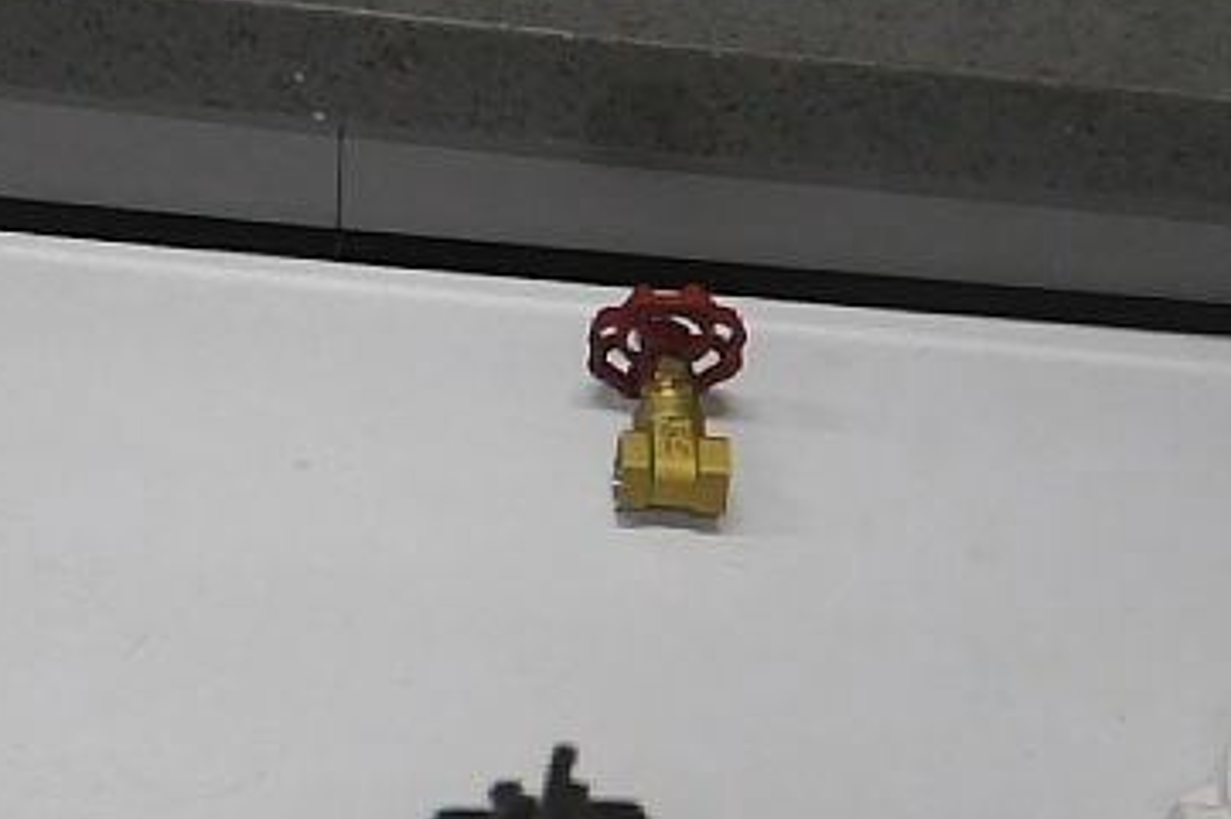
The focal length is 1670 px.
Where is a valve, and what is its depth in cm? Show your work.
Location: (666, 349)
Edge pixels: (658, 508), (669, 290)
Size in the image = √((669 − 658)² + (508 − 290)²) = 218 px
Physical size ≈ 7.2 cm
Distance from the camera = focal length × physical size ÷ size in the image = 1670 × 7.2 ÷ 218 = 55.2 cm
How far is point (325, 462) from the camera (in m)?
0.526
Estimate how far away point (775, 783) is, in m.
0.446
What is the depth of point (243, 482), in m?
0.515
